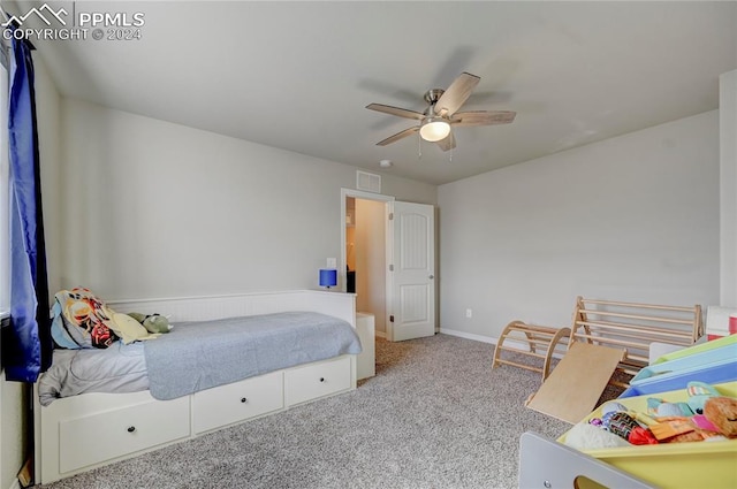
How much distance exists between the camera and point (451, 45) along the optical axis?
183cm

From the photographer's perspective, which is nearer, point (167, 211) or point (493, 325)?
point (167, 211)

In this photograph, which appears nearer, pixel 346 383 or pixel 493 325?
pixel 346 383

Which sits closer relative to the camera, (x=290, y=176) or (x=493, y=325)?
(x=290, y=176)

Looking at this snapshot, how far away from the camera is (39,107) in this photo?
1.97 meters

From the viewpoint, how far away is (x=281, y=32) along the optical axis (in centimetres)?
174

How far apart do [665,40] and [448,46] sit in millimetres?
1211

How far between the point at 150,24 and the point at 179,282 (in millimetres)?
1996

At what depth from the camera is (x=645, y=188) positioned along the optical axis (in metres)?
3.10

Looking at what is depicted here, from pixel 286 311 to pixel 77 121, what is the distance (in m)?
2.35

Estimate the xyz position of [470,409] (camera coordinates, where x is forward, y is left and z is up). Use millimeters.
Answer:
(2432, -778, -1257)

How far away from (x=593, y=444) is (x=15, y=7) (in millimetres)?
2956

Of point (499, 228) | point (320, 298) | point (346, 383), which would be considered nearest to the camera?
point (346, 383)

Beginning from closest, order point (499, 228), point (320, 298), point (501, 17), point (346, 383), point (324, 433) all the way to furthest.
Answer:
point (501, 17) → point (324, 433) → point (346, 383) → point (320, 298) → point (499, 228)

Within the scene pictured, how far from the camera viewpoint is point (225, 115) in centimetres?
272

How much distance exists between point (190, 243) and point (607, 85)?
11.7 feet

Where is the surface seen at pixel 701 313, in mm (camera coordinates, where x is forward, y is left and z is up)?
(2742, -2870, -595)

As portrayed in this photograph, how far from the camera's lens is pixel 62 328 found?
1.93m

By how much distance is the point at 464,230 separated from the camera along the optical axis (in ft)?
15.6

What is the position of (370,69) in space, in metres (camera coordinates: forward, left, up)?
(2.06, -0.01, 1.13)

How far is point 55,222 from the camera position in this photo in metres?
2.32

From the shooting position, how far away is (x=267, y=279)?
3393 mm

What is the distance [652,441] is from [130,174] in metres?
3.46
